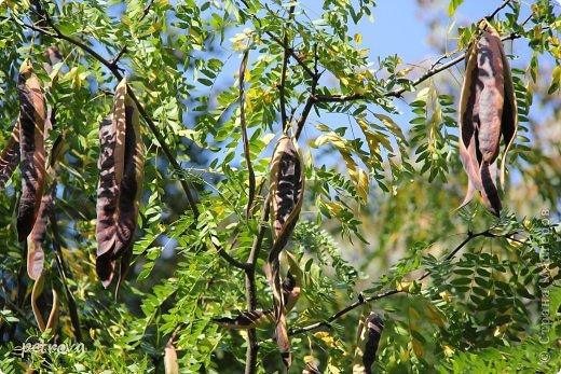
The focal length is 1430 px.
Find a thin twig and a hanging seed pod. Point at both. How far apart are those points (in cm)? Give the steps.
Thin twig: pixel (146, 119), depth: about 172.3 cm
Hanging seed pod: pixel (283, 226), depth: about 155.9 cm
Offset in the image plane: about 20.6 cm
Depth offset = 172.3 - 155.9 = 16.4 cm
Straight-line distance = sqrt(offset in the image plane^2 + depth offset^2) = sqrt(20.6^2 + 16.4^2) = 26.3 cm
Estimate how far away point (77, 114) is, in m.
1.926
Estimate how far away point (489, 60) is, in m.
1.560
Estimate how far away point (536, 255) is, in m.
2.022
